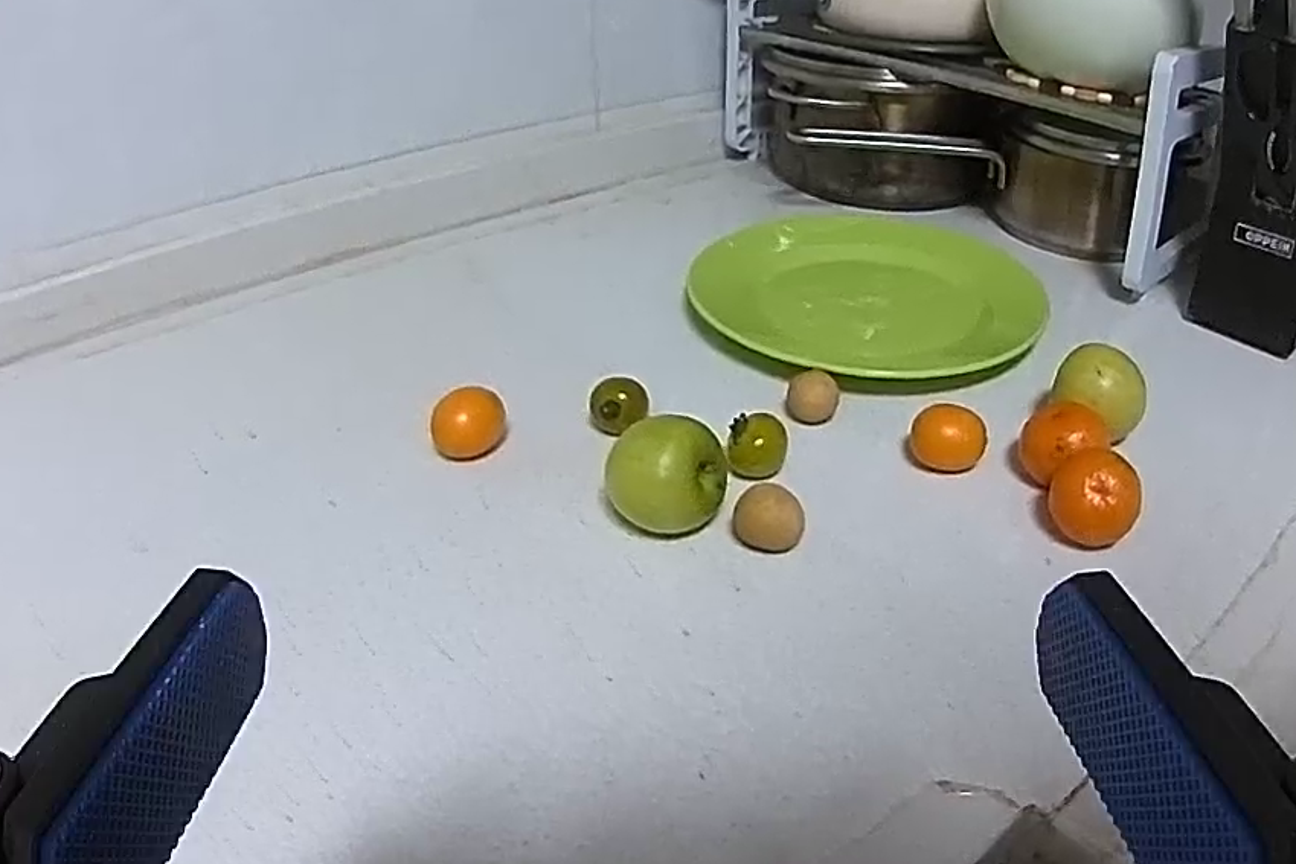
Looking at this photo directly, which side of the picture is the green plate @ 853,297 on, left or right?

right

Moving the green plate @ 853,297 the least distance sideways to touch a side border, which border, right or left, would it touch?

right

